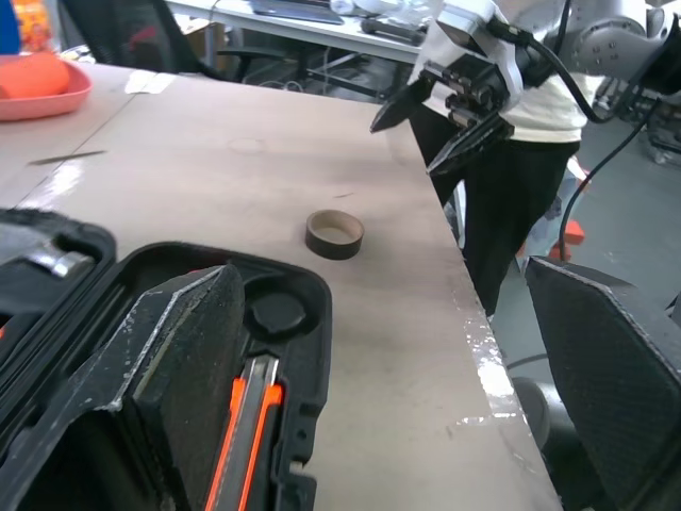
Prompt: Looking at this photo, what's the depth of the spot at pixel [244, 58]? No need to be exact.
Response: 125 cm

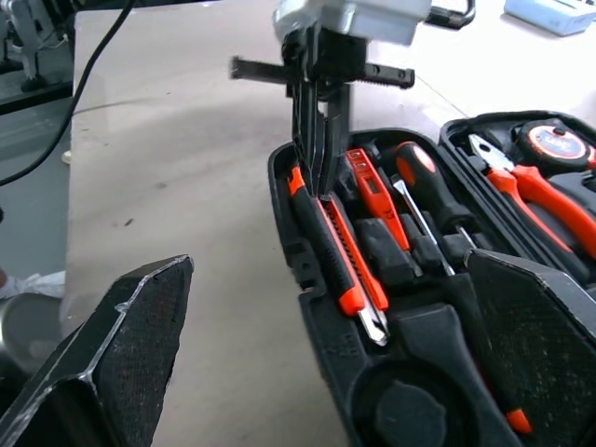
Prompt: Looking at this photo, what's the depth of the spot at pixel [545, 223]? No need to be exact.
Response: 23 cm

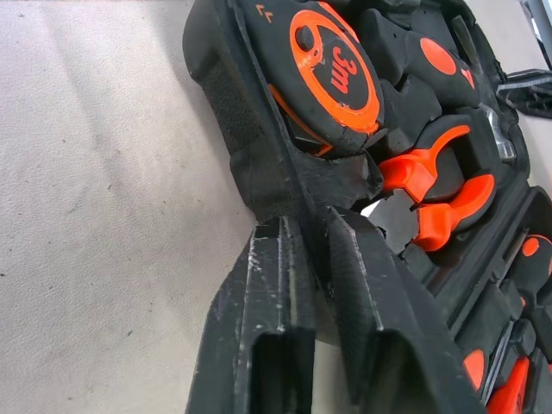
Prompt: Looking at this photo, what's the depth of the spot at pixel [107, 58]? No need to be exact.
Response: 11 cm

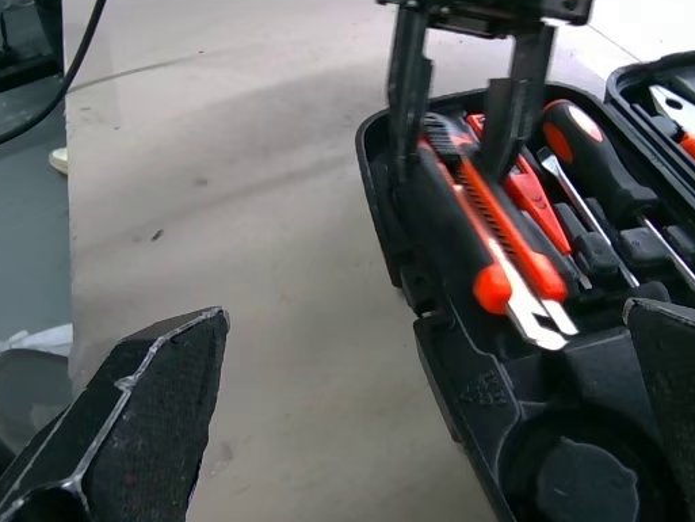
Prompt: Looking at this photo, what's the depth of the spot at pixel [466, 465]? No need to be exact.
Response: 18 cm

